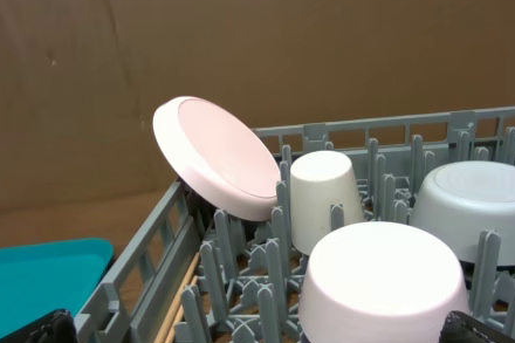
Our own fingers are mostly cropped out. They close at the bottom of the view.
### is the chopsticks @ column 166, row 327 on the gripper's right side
No

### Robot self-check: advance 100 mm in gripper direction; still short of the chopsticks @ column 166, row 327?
Yes

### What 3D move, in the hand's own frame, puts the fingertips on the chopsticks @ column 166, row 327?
Left: 75 mm, down: 160 mm, forward: 165 mm

